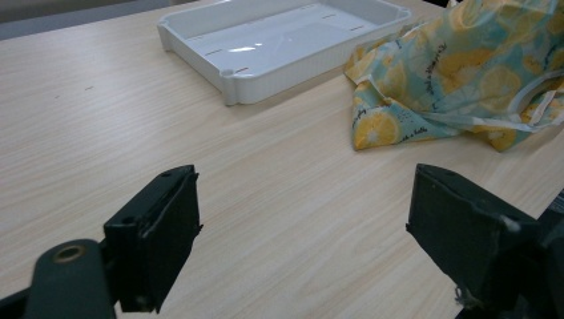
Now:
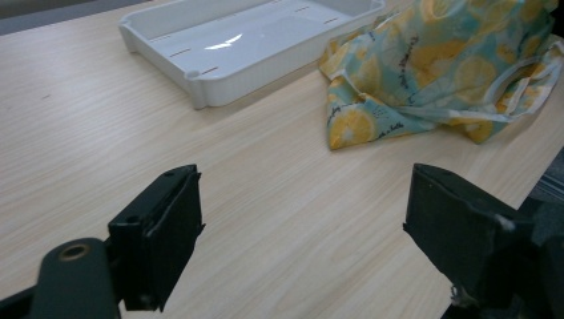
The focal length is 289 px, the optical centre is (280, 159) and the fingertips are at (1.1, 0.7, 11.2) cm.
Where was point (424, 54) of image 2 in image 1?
[451, 62]
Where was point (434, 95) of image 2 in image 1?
[458, 102]
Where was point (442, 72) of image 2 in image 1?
[467, 80]
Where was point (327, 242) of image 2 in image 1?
[351, 235]
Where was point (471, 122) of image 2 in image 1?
[494, 130]
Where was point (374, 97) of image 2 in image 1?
[399, 102]
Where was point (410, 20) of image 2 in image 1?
[438, 29]
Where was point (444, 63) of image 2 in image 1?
[471, 71]
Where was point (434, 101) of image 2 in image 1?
[458, 108]
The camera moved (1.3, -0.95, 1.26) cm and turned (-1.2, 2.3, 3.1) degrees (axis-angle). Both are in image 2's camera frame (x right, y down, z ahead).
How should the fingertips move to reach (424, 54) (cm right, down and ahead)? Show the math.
Match in image 1: (451, 62)
Lens distortion: small
With the camera's turn undone = (451, 62) rotated by (1.2, -2.3, -3.1) degrees = (431, 49)
Disparity in x = 431 - 424 = 7 px, too small to triangulate
Depth ≈ 24.9 cm
Right of the camera ≈ 12.6 cm
Down from the camera ≈ -9.1 cm
Offset = (right, down, depth) - fingertips = (12.6, -9.1, 24.9) - (1.1, 0.7, 11.2) = (11.5, -9.8, 13.7) cm
Between the fingers? no
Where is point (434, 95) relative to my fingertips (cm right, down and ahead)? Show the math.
Match in image 1: (458, 102)
Lens distortion: small
With the camera's turn undone = (458, 102) rotated by (1.2, -2.3, -3.1) degrees = (440, 88)
Disparity in y = 88 - 95 = -7 px, too small to triangulate
Depth ≈ 26.6 cm
Right of the camera ≈ 14.3 cm
Down from the camera ≈ -6.0 cm
Offset = (right, down, depth) - fingertips = (14.3, -6.0, 26.6) - (1.1, 0.7, 11.2) = (13.2, -6.7, 15.4) cm
Between the fingers? no
